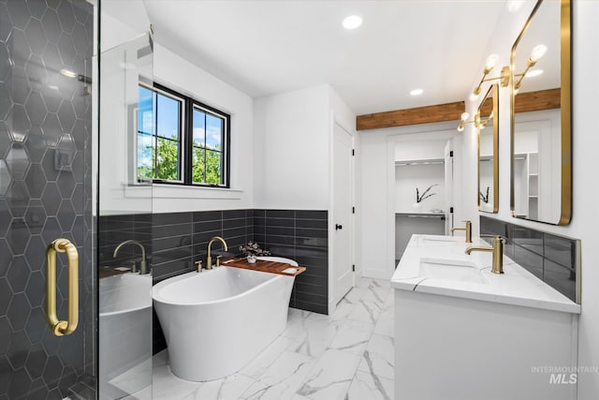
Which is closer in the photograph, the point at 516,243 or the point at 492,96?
the point at 516,243

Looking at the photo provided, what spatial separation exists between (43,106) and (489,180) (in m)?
2.97

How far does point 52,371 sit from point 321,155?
2.58 metres

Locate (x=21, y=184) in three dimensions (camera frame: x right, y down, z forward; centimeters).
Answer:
(-142, -8, 135)

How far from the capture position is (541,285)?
1.09 metres

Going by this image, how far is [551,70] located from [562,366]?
1.14 meters

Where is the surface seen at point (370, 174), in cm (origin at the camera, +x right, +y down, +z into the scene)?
(113, -40, 422)

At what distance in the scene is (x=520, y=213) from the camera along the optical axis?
1.42 m

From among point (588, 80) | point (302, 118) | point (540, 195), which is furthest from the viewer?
point (302, 118)

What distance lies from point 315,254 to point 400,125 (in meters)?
2.32

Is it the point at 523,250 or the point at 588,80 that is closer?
the point at 588,80

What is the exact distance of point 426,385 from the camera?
3.55 feet

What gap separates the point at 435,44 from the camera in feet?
7.06

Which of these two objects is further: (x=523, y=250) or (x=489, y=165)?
(x=489, y=165)

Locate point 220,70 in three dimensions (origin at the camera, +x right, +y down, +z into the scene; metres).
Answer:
(-0.78, -1.27, 2.60)

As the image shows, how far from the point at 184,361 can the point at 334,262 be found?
179 cm

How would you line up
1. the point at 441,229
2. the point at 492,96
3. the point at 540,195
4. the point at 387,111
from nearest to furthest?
the point at 540,195, the point at 492,96, the point at 387,111, the point at 441,229

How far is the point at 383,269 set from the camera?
13.5 feet

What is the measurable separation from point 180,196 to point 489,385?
2308 millimetres

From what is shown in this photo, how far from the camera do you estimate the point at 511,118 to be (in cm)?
153

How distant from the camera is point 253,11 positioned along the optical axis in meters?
1.77

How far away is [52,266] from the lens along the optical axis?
35.2 inches

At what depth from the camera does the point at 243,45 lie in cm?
218
